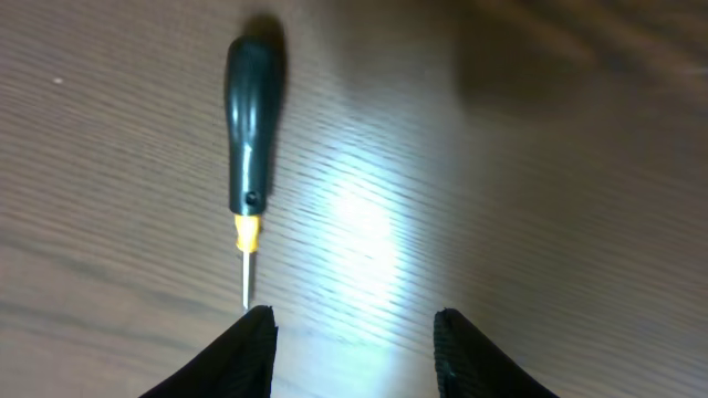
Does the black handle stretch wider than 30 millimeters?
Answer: No
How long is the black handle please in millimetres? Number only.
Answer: 76
